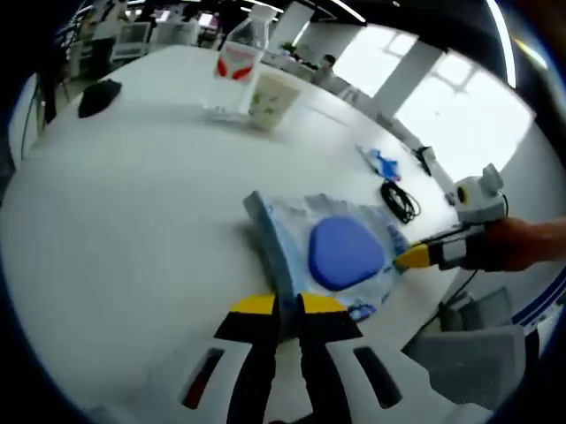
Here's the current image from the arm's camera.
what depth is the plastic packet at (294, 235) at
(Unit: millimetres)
166

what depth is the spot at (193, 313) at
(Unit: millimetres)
93

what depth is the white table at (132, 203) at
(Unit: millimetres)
109

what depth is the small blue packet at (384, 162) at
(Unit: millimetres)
441

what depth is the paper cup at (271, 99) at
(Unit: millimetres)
219

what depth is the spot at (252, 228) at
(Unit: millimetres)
154

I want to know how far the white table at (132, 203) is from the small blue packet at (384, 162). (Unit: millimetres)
515

